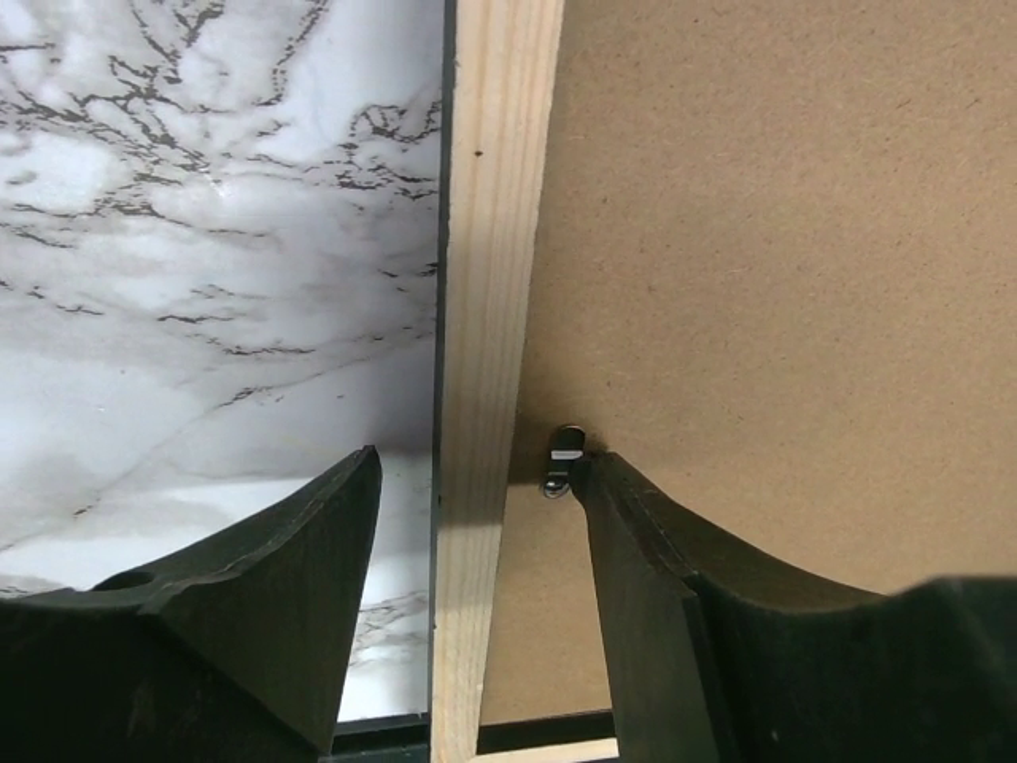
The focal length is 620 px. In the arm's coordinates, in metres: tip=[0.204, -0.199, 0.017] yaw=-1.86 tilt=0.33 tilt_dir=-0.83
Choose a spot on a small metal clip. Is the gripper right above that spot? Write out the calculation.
Small metal clip: at (569, 437)
Where the gripper would land: (486, 467)
Gap right in the image ≈ 0.020 m
Gap up in the image ≈ 0.006 m
Image right, in the arm's axes = (cos(yaw), sin(yaw)) = (cos(-1.86), sin(-1.86)) = (-0.285, -0.958)
Image up, in the arm's axes = (-sin(yaw), cos(yaw)) = (0.958, -0.285)
Move = gap right · image right + gap up · image up = 0.020 · (-0.285, -0.958) + 0.006 · (0.958, -0.285) = (0.000, -0.021) m
Goal = tip + move = (0.204, -0.199) + (0.000, -0.021) = (0.204, -0.220) m
Distance to move = √(0.000² + (-0.021)²) = 0.021 m
Lined up (within 0.02 m)? 0.021 ≥ 0.02, so no
